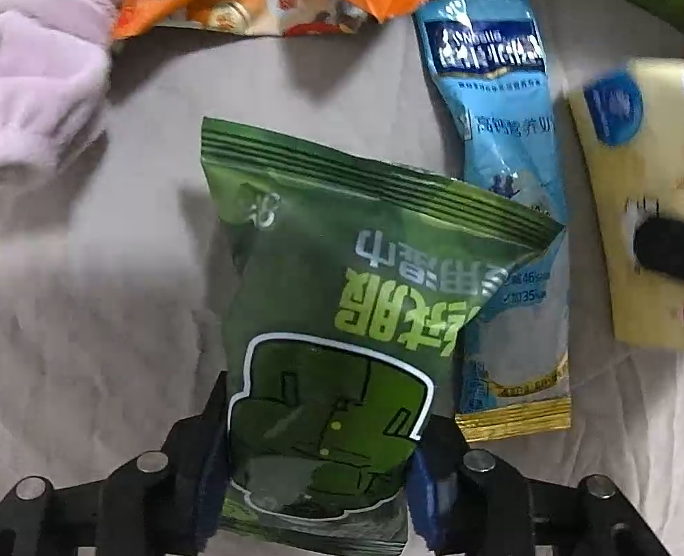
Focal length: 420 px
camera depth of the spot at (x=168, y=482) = 68 mm
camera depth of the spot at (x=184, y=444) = 80 mm
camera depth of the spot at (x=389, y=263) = 79 mm
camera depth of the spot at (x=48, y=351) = 129 mm
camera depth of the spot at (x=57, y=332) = 129 mm
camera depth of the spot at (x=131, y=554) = 48 mm
